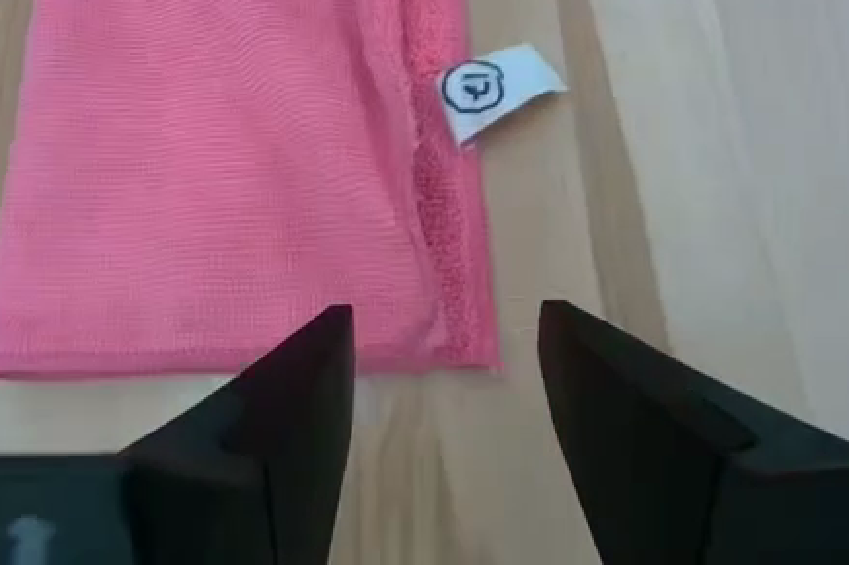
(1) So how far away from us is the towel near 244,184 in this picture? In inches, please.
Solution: 7.3 inches
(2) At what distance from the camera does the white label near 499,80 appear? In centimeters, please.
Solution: 17.5 centimeters
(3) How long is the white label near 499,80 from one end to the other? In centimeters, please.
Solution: 3.2 centimeters
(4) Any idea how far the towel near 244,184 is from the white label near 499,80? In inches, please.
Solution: 3.1 inches
